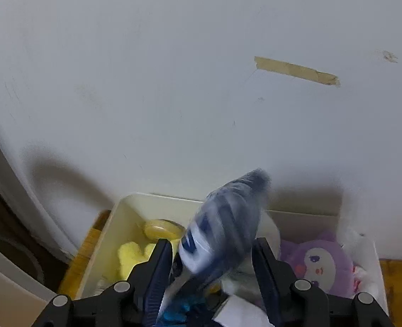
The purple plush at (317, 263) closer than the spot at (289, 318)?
No.
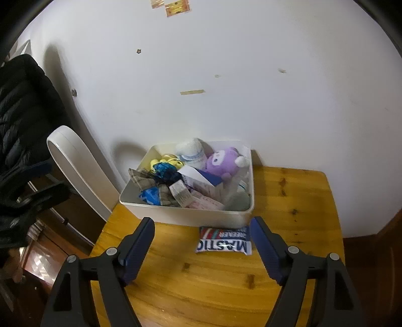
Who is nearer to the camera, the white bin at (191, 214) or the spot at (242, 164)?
The white bin at (191, 214).
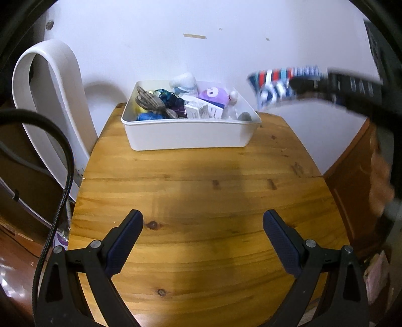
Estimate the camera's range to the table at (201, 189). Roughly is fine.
283 mm.
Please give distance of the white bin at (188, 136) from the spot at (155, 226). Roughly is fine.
182 mm.
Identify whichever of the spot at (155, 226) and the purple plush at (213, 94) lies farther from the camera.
The purple plush at (213, 94).
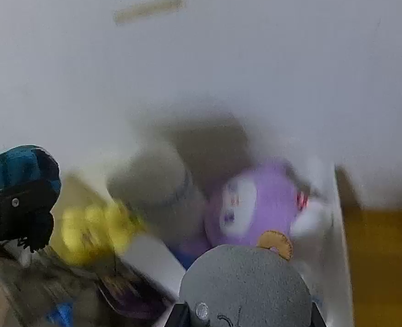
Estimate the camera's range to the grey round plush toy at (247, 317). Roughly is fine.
85 mm.
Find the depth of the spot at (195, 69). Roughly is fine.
250 mm.
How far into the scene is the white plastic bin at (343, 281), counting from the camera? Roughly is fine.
157 mm.
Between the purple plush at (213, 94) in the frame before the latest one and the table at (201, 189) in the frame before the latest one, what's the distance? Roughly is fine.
257 mm.
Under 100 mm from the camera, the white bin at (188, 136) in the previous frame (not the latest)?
No.
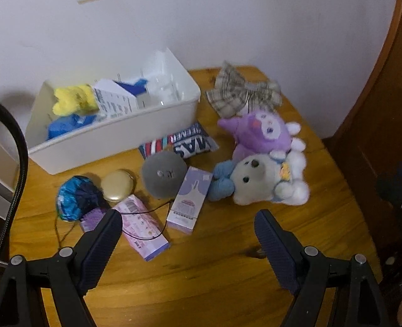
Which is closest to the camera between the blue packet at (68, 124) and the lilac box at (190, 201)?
The lilac box.
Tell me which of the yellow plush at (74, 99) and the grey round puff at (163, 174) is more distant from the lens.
The yellow plush.
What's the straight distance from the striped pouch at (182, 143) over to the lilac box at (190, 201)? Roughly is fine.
93 mm.
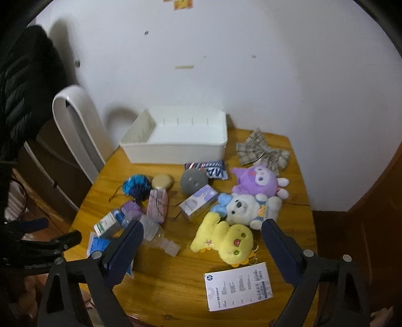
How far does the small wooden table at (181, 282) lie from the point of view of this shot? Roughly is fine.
251 mm.
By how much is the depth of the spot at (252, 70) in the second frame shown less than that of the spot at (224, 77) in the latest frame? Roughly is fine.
191 mm.
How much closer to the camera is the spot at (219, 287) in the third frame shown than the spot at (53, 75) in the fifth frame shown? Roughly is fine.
146 mm.
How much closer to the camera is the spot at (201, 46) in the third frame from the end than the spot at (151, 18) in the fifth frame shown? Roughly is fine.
90 mm.
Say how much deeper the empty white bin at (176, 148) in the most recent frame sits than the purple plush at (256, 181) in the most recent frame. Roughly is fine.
63 mm.
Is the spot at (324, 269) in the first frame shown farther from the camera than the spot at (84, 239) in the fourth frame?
No.
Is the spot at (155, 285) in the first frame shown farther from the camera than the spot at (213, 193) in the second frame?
No.
